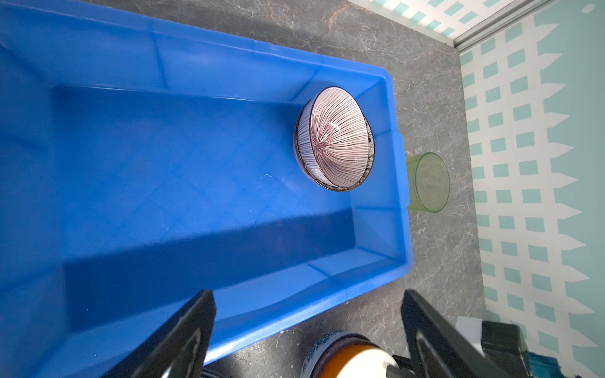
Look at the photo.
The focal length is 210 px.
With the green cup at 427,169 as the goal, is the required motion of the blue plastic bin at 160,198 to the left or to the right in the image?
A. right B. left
A.
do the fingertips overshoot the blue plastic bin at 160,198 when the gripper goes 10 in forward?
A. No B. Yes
B.
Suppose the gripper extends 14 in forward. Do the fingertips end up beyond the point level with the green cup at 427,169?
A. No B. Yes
B.
